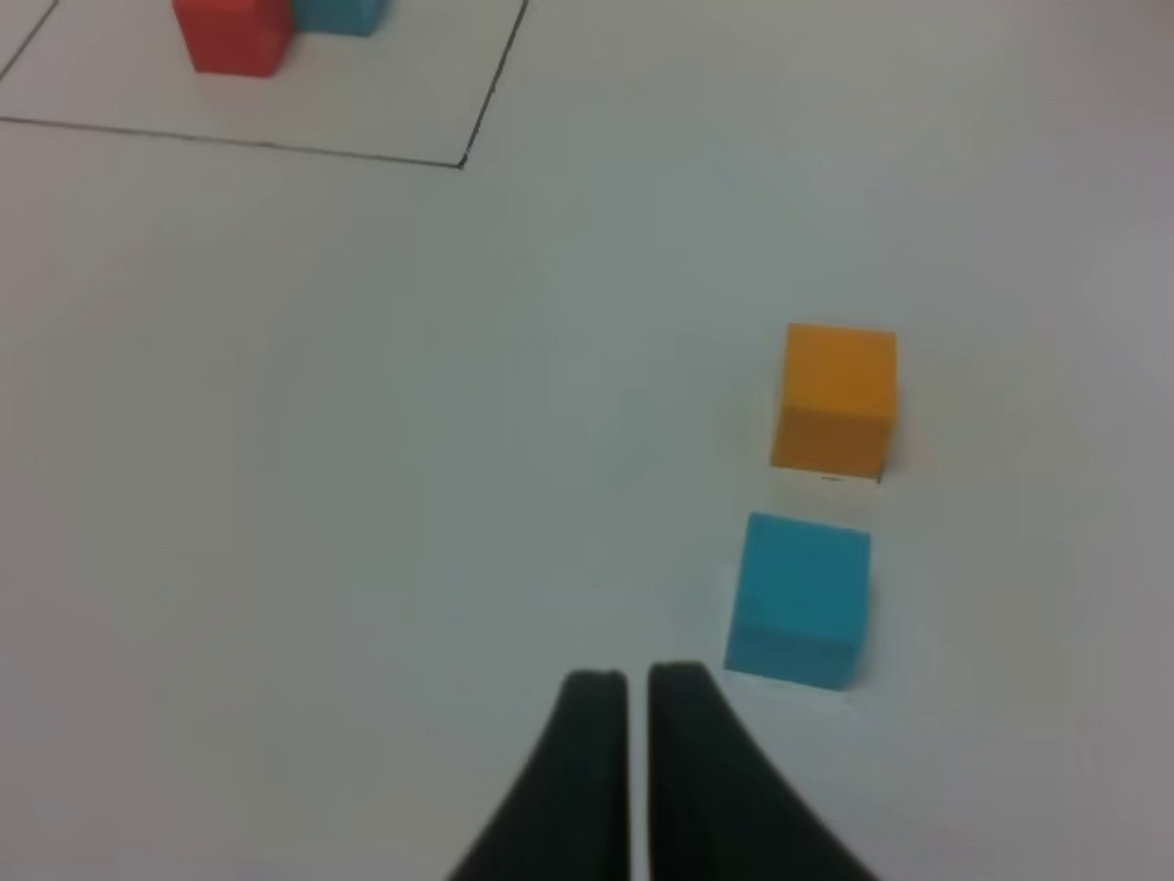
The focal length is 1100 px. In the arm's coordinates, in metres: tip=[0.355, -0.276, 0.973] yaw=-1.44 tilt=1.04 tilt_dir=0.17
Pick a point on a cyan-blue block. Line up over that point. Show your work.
Cyan-blue block: at (800, 610)
Going straight down, the gripper lands: below the image
Offset right in the image ≈ 0.051 m
Offset up in the image ≈ 0.122 m
Image right, in the arm's axes = (cos(yaw), sin(yaw)) = (cos(-1.44), sin(-1.44)) = (0.130, -0.991)
Image up, in the arm's axes = (-sin(yaw), cos(yaw)) = (0.991, 0.130)
Move = offset right × image right + offset up × image up = 0.051 × (0.130, -0.991) + 0.122 × (0.991, 0.130) = (0.128, -0.035) m
Target = tip + move = (0.355, -0.276) + (0.128, -0.035) = (0.483, -0.311) m
Distance to move = √(0.128² + (-0.035)²) = 0.133 m
Already lined up (within 0.02 m)? 0.133 ≥ 0.02, so no
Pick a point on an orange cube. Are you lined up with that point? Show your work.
Orange cube: at (837, 413)
Going straight down, the gripper lands: below the image
Offset right in the image ≈ 0.074 m
Offset up in the image ≈ 0.199 m
Image right, in the arm's axes = (cos(yaw), sin(yaw)) = (cos(-1.44), sin(-1.44)) = (0.130, -0.991)
Image up, in the arm's axes = (-sin(yaw), cos(yaw)) = (0.991, 0.130)
Move = offset right × image right + offset up × image up = 0.074 × (0.130, -0.991) + 0.199 × (0.991, 0.130) = (0.207, -0.047) m
Target = tip + move = (0.355, -0.276) + (0.207, -0.047) = (0.562, -0.323) m
Distance to move = √(0.207² + (-0.047)²) = 0.212 m
Lined up (within 0.02 m)? 0.212 ≥ 0.02, so no
